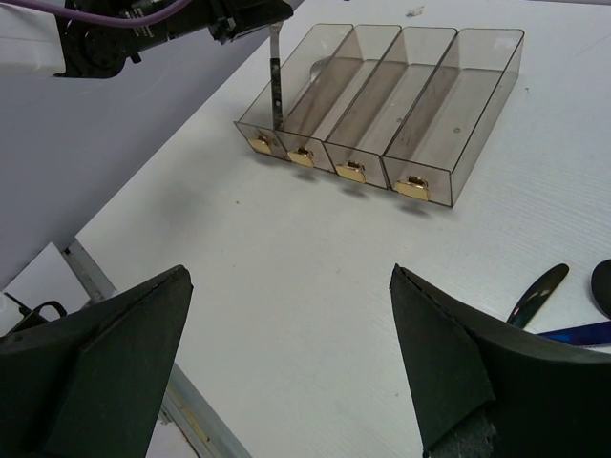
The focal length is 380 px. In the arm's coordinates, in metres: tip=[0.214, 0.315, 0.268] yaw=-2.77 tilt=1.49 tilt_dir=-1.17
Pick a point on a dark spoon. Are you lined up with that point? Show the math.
Dark spoon: pixel (536, 296)
Going straight down, the gripper lands at: (396, 397)
Error right in the picture: about 0.140 m
Error up in the picture: about 0.078 m
Picture right, in the arm's axes = (cos(yaw), sin(yaw)) = (cos(-2.77), sin(-2.77)) = (-0.932, -0.363)
Picture up, in the arm's axes = (-sin(yaw), cos(yaw)) = (0.363, -0.932)
Move = error right * picture right + error up * picture up = 0.140 * (-0.932, -0.363) + 0.078 * (0.363, -0.932) = (-0.102, -0.124) m
Target = tip + move = (0.214, 0.315) + (-0.102, -0.124) = (0.112, 0.191) m
Distance to move = sqrt((-0.102)^2 + (-0.124)^2) = 0.161 m
Lined up (within 0.02 m)? 0.161 >= 0.02, so no
